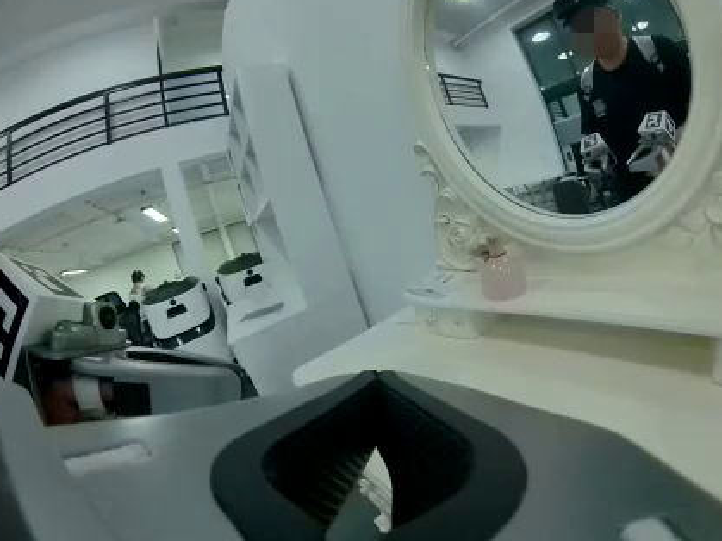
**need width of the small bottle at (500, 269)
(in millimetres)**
76 millimetres

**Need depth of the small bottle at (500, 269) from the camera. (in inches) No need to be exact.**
It's about 16 inches away.

